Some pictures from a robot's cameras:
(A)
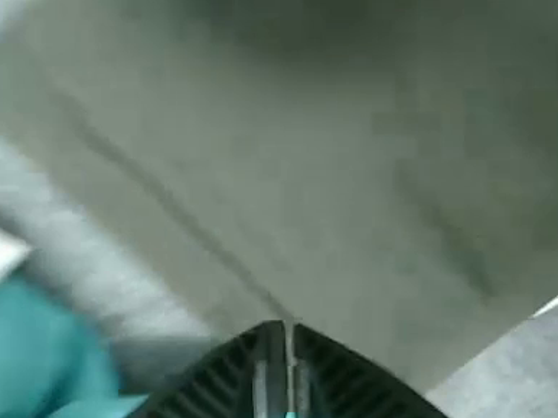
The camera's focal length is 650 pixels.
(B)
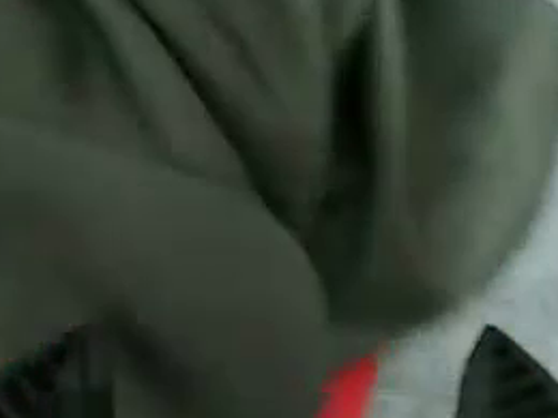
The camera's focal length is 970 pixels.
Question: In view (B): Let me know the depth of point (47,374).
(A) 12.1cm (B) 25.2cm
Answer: A

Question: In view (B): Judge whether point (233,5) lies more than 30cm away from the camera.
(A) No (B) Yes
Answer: A

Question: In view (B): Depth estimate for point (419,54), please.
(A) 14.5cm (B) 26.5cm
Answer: A

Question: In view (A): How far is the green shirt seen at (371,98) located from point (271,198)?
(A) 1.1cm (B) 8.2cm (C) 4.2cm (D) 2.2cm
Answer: C

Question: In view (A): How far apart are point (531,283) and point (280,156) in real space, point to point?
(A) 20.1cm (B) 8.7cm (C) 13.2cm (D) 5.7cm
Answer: B

